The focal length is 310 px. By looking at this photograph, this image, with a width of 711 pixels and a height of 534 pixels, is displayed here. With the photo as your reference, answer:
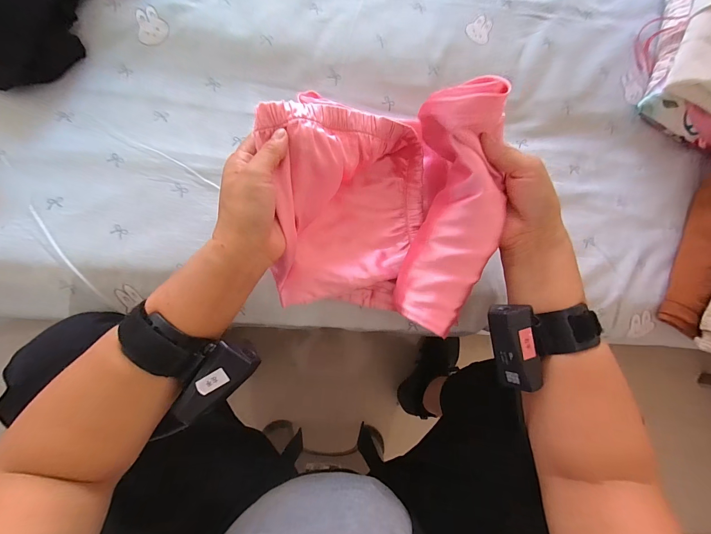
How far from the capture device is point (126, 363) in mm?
219

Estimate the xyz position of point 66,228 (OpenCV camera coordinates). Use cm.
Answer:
(-29.1, -3.8, 31.4)

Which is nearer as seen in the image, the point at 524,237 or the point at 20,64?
the point at 524,237

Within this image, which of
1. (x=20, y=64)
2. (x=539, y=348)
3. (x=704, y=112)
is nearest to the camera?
(x=539, y=348)

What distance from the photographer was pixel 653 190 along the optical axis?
0.405 metres

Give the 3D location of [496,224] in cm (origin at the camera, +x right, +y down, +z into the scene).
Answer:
(12.6, -3.8, 27.7)

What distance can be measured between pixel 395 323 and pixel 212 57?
0.371 meters

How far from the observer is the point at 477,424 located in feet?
1.651

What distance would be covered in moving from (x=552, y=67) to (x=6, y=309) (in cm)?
68.3

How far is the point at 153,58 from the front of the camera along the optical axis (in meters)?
0.351

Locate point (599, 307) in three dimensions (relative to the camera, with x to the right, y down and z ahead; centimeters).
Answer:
(29.1, 4.8, 37.1)

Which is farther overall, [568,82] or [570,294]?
[568,82]

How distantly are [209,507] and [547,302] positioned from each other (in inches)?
15.83

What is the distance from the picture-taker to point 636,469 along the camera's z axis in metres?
0.227

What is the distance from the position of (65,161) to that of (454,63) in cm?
45.7

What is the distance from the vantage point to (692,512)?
955mm

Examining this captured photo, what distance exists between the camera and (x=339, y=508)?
313 mm

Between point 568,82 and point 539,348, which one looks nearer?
point 539,348

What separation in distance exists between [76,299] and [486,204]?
41.6 centimetres

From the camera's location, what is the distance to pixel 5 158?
32.2 cm

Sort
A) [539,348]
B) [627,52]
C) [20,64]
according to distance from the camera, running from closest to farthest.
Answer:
[539,348] → [20,64] → [627,52]

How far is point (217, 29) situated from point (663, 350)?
127.6cm

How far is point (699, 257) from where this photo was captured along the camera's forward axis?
0.375 metres
